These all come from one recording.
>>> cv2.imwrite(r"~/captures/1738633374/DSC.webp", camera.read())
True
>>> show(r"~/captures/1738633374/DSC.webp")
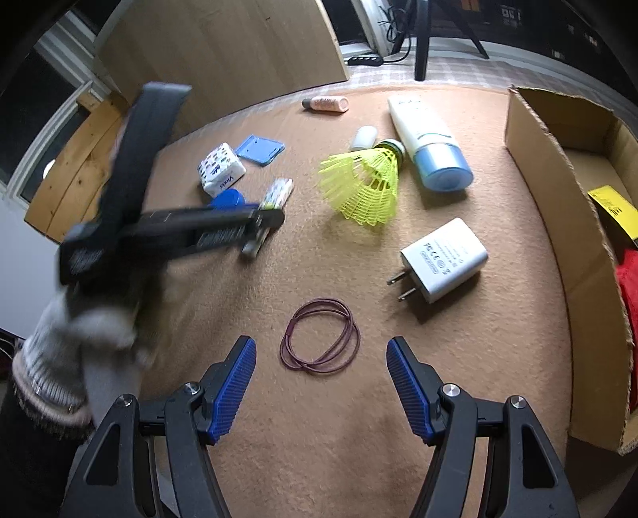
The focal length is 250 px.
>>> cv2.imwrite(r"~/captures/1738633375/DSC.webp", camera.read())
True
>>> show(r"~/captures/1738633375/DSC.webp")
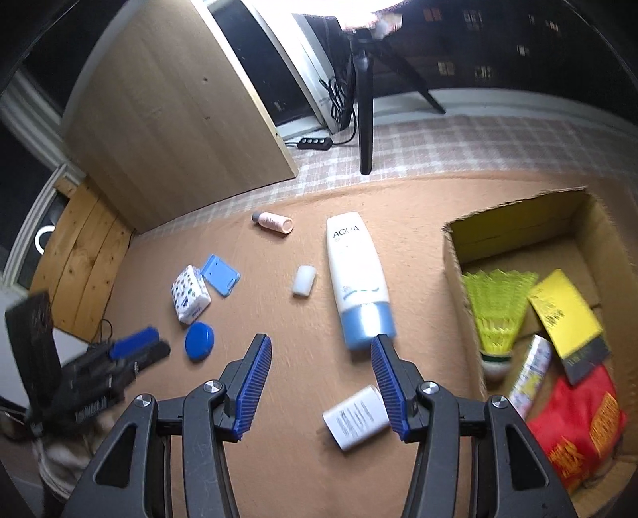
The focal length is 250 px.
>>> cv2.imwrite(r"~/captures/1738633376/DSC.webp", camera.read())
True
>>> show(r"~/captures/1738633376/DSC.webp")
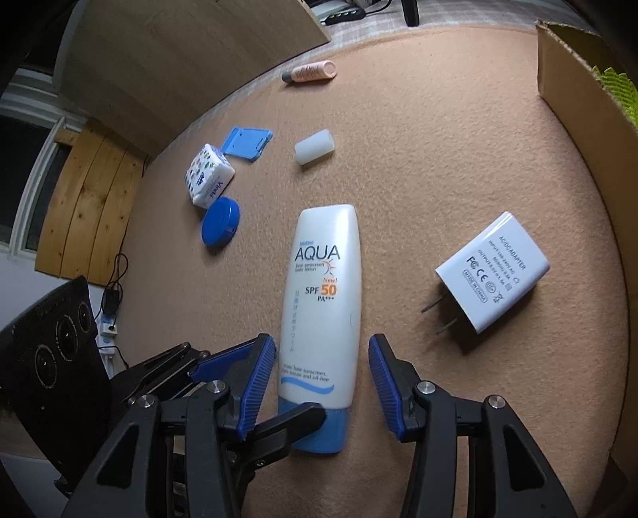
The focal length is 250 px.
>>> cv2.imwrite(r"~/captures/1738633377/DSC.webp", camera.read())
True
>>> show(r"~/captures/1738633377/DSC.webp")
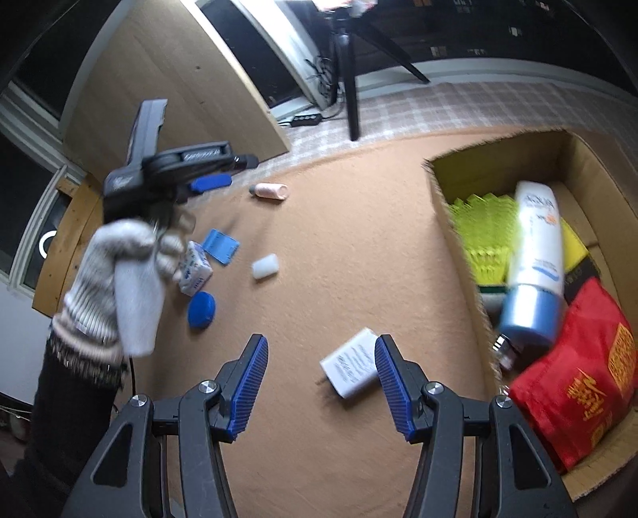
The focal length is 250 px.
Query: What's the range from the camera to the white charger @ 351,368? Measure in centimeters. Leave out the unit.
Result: 17.1
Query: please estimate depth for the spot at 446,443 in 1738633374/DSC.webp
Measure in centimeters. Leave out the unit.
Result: 5.1
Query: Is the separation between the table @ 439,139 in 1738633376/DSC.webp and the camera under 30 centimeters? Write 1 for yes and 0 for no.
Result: 1
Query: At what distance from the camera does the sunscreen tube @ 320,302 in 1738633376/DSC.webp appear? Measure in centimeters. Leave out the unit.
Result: 12.3
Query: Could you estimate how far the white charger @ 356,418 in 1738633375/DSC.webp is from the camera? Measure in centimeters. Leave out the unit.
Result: 16.4
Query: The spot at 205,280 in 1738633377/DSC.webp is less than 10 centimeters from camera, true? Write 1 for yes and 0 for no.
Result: 0
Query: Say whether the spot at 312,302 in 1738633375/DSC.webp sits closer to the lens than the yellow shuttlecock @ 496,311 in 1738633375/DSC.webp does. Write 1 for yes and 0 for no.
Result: 0
